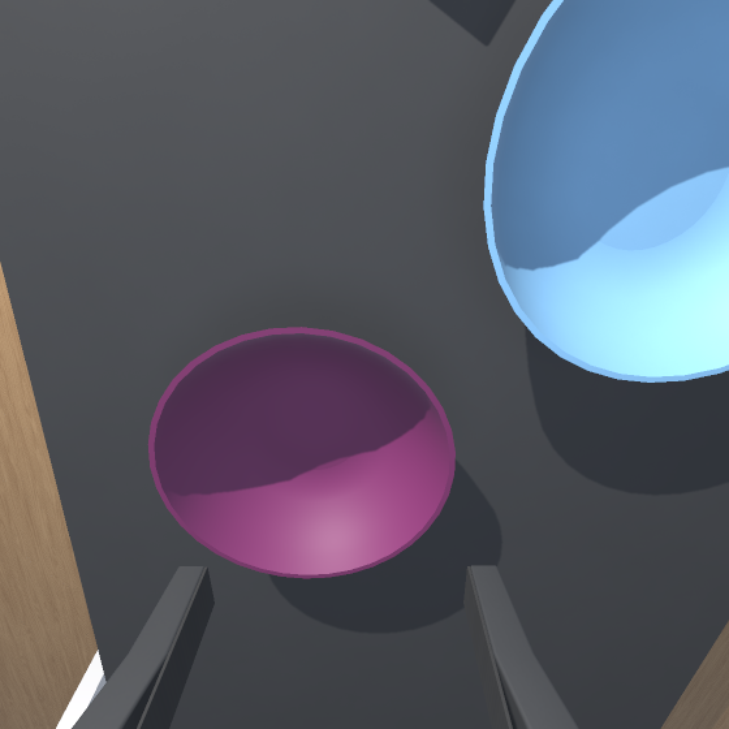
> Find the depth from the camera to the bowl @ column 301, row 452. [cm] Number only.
28.0
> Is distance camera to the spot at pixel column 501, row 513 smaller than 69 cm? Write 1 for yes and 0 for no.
1
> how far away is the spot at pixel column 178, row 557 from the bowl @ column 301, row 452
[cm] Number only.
13.4
